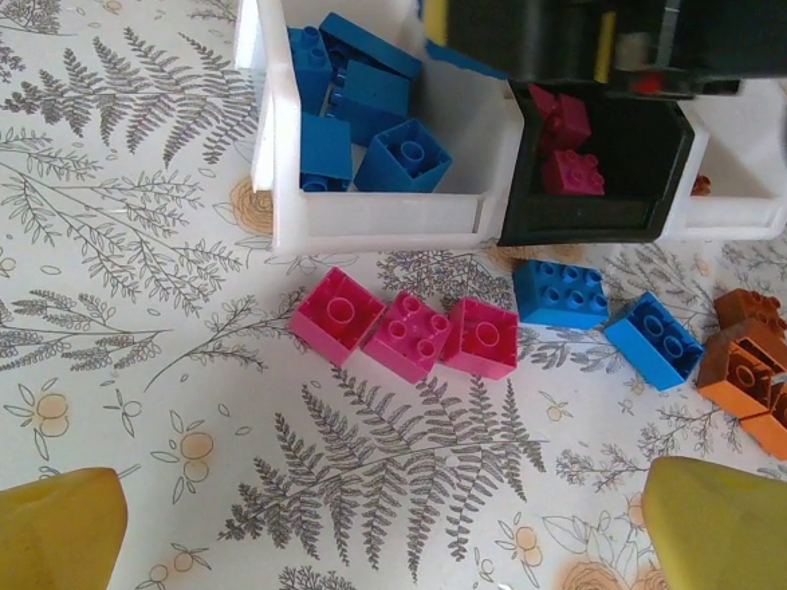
Against the white container at pixel (471, 110), is the blue lego at pixel (646, 334) positioned right or left in this shot?
right
Is the pink lego at pixel (412, 334) to the right of the blue lego at pixel (646, 334) or to the left of it, in the image?
left
which way does the pink lego at pixel (412, 334) move in the image to get to the white container at pixel (471, 110), up or down?
up
Direction in the image for moving the blue lego at pixel (646, 334) to the white container at pixel (471, 110)? Answer up or down.
up
